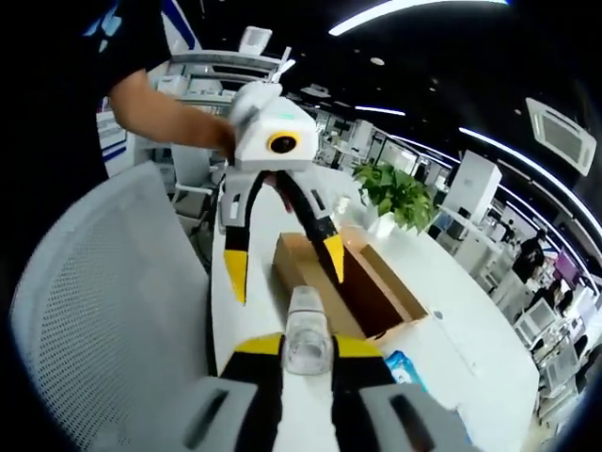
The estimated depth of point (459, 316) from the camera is 50.8 cm.
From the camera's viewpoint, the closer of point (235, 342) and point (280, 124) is point (280, 124).
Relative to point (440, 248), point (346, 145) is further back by 494.3 cm.
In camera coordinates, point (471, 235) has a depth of 235.6 cm.
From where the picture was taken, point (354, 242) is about 57.9 cm away.
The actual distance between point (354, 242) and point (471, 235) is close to 301.5 cm.
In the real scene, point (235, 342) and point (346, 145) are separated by 672.8 cm, point to point.
